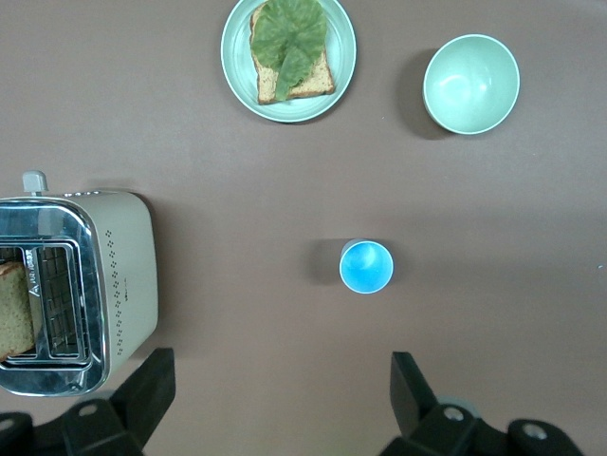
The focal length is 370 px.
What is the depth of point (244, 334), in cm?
63.5
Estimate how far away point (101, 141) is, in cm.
58.5
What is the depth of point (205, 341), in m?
0.638
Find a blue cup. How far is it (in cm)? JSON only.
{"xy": [365, 263], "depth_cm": 60.3}
